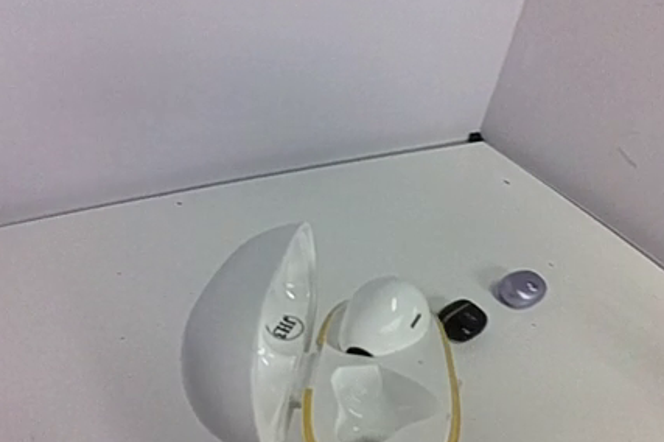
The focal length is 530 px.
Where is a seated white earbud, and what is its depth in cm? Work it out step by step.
Position in the image: (386, 316)
Edge pixels: (342, 316), (431, 316)
Size in pixels = 431 − 342 = 89 px
Real size ≈ 1.5 cm
Depth = focal length × real size / size in pixels = 530 × 1.5 / 89 = 8.9 cm
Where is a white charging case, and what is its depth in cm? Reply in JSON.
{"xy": [380, 414], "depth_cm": 7.2}
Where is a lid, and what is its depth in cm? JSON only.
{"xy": [251, 321], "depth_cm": 8.2}
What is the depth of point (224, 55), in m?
0.602
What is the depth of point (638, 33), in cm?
77.4
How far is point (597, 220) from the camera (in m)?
0.908
